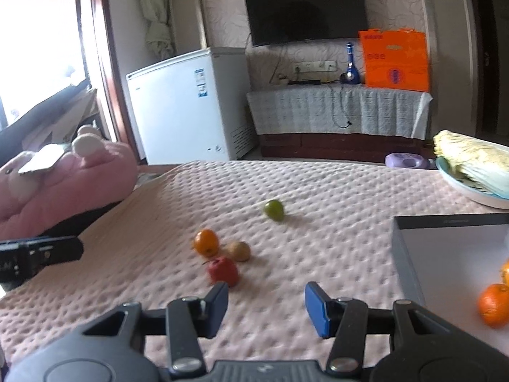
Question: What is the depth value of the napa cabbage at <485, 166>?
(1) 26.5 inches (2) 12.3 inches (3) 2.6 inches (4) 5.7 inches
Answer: (2) 12.3 inches

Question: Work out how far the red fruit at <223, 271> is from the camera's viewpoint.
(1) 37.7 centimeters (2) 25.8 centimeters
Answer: (2) 25.8 centimeters

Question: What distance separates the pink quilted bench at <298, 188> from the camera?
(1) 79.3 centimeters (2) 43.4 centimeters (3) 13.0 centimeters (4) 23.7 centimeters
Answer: (2) 43.4 centimeters

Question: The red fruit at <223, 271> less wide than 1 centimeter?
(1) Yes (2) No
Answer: (2) No

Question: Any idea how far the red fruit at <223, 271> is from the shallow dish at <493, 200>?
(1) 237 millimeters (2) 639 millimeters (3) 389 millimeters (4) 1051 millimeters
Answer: (3) 389 millimeters

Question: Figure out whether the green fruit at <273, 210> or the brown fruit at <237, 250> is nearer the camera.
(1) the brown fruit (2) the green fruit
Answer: (1) the brown fruit

